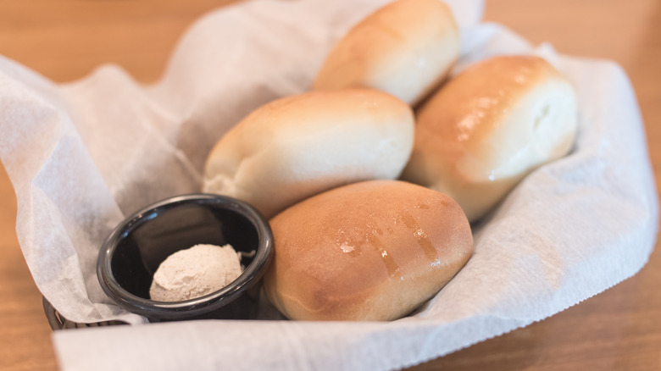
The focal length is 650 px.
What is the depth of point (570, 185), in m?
0.270
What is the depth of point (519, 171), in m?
0.280
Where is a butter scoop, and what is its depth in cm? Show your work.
Location: (195, 273)
Edge pixels: (149, 289), (240, 257)
Span in pixels = √((240 − 149)² + (289 − 257)²) = 96 px
True span ≈ 3.6 cm
Depth = focal length × true span / span in pixels = 650 × 3.6 / 96 = 24.4 cm
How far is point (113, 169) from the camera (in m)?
0.297
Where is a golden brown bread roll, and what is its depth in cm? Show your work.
Location: (311, 146)
Edge pixels: (204, 175), (413, 119)
Span in pixels = √((413 − 204)² + (175 − 119)²) = 216 px
True span ≈ 9.0 cm
Depth = focal length × true span / span in pixels = 650 × 9.0 / 216 = 27.1 cm
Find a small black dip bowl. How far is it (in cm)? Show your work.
Location: (174, 236)
Edge pixels: (97, 270), (271, 240)
Span in pixels = √((271 − 97)² + (270 − 240)²) = 177 px
True span ≈ 7.1 cm
Depth = focal length × true span / span in pixels = 650 × 7.1 / 177 = 26.1 cm
